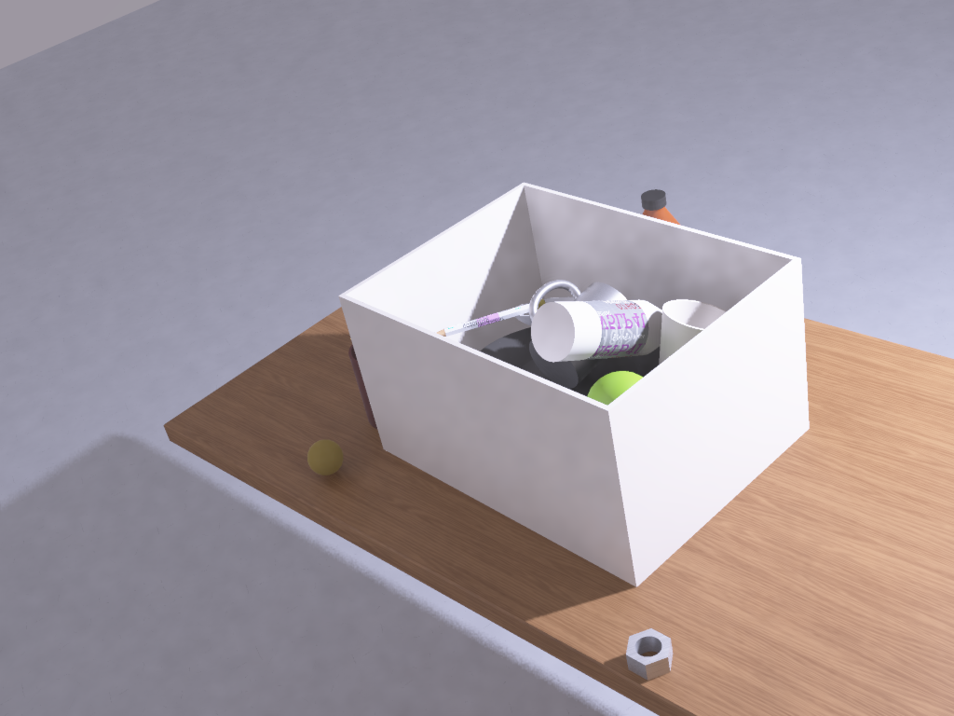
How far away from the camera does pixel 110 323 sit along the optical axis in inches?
127.93

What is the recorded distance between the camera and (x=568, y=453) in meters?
1.162

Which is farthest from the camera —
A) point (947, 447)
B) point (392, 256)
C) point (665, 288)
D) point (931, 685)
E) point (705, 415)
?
point (392, 256)

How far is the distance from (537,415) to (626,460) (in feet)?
0.335

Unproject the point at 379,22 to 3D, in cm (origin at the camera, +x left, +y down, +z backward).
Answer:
(40.3, -138.7, -499.6)

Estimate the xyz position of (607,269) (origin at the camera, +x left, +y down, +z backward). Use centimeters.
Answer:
(-15.8, -10.6, -145.5)

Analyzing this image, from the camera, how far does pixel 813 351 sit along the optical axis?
4.803 feet

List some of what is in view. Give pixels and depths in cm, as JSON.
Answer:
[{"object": "ball", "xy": [325, 457], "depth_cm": 141.7}, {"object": "pencil", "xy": [487, 320], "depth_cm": 142.5}]

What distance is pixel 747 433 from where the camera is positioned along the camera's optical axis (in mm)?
1258

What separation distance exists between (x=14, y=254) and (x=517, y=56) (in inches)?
73.29

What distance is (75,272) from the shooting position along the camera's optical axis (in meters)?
3.553

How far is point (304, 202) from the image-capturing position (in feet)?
11.995

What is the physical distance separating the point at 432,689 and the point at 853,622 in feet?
3.308

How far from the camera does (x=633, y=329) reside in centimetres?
124.4

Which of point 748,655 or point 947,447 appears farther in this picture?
point 947,447

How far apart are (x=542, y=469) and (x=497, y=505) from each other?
128mm

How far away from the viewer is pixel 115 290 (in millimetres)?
3407
